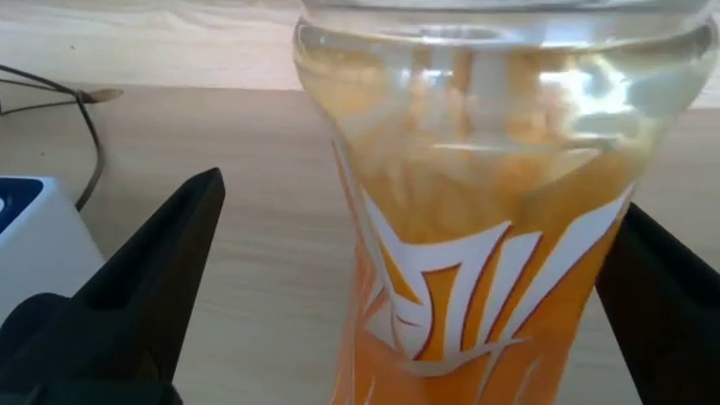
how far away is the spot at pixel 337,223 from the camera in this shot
28.5cm
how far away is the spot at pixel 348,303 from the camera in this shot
22.8cm
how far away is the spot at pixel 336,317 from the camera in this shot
22.1cm
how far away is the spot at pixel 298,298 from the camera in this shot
23.2cm
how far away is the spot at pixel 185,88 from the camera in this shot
50.9cm
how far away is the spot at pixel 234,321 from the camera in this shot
21.9cm
